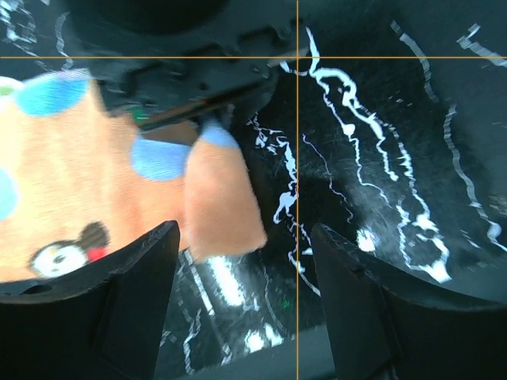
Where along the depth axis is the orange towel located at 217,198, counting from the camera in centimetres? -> 16.2 cm
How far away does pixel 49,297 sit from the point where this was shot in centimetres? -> 6.7 cm
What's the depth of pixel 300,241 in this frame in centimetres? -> 20.6 cm
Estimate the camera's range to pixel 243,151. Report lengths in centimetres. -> 21.5 cm
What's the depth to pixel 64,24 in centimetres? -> 24.2 cm
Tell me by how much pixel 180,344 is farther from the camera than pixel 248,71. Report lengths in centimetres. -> 9.7 cm
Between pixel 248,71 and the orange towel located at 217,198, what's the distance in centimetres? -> 6.4 cm
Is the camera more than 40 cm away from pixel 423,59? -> No
